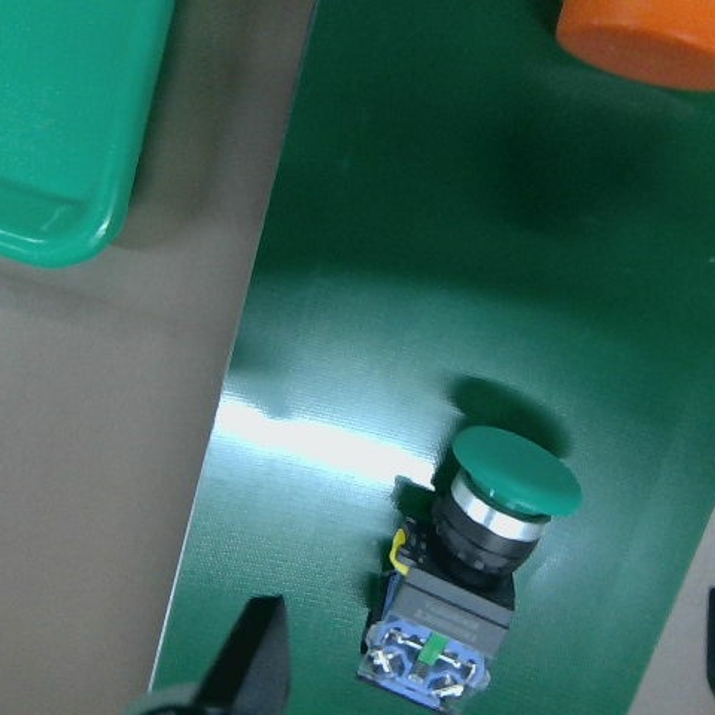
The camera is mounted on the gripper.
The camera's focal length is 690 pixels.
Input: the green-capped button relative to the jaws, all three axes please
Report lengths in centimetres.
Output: 0.8 to the right / 2.4 up / 2.6 forward
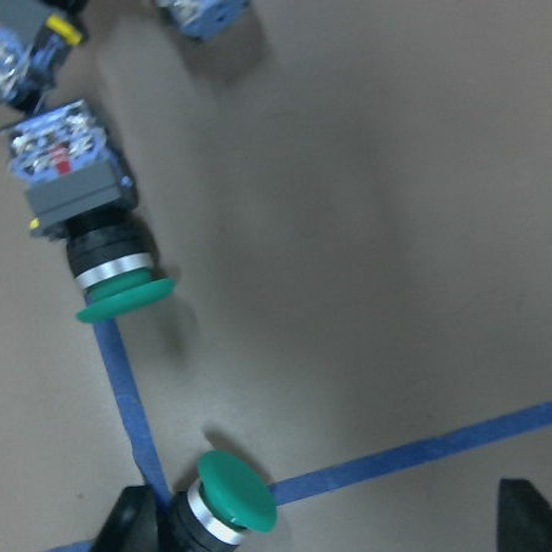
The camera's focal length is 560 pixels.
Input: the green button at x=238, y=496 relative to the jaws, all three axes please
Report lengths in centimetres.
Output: 2.7 to the left / 2.2 down / 4.3 forward
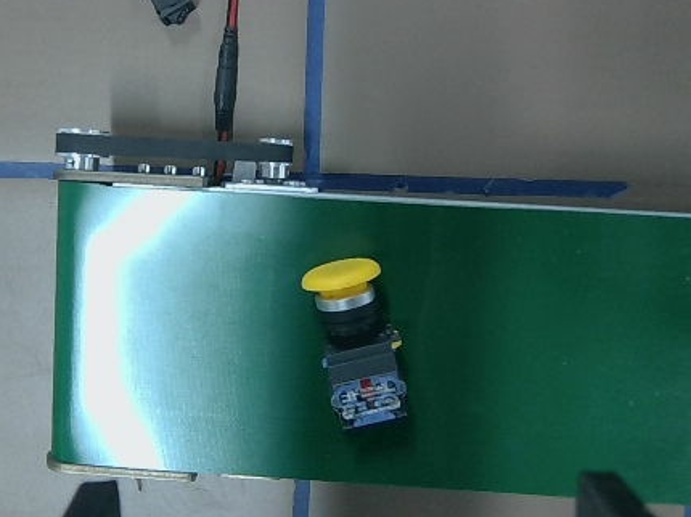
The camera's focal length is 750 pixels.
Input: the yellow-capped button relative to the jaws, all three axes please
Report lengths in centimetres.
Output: 1.6 to the right / 0.9 up / 20.7 forward
